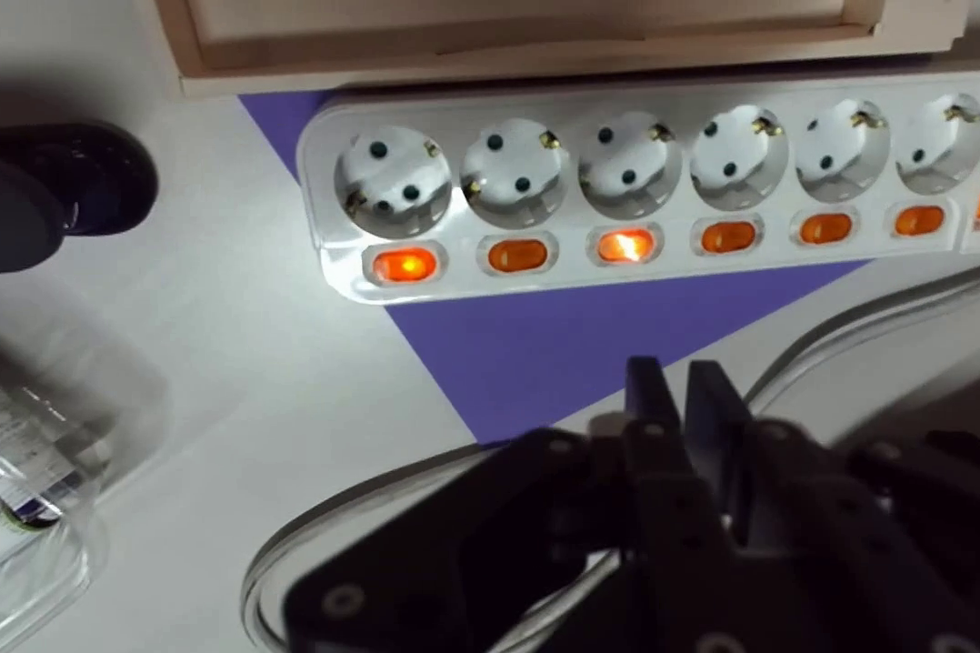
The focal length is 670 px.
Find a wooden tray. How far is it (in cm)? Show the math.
Position in the image: (248, 45)
Endpoints: (165, 46), (950, 46)
Apparent size = 950 - 165 = 785 px
True size ≈ 27.7 cm
Depth = focal length × true size / apparent size = 670 × 27.7 / 785 = 23.6 cm
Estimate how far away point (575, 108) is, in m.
0.227
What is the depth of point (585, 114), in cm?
22.9
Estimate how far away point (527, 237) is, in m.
0.249
